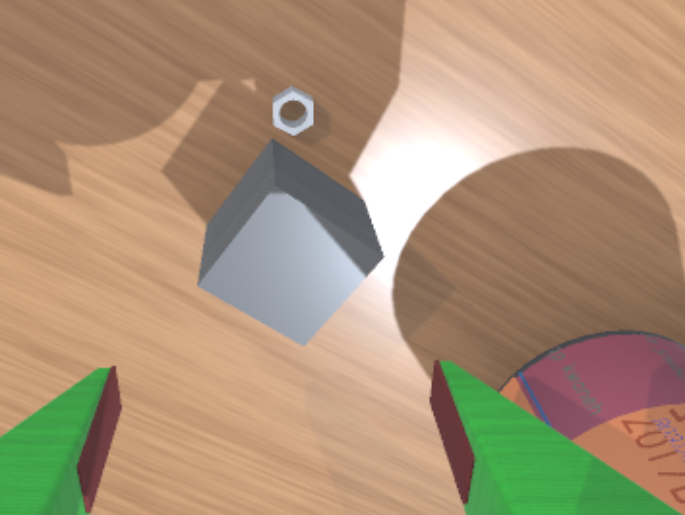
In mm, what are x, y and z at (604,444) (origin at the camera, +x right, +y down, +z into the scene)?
(64, 46, 167)

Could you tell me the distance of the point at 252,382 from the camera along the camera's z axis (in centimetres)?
19.7

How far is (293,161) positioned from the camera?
0.155m

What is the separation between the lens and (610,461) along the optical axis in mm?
163

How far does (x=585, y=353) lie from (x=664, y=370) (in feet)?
0.065

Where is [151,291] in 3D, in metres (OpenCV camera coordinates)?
(-0.054, 0.009, 0.177)

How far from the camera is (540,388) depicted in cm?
19.1

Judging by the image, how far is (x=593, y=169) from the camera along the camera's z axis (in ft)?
0.572

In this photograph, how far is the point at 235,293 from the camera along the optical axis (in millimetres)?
145

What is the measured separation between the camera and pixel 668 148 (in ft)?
0.570

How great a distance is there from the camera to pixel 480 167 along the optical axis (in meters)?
0.170
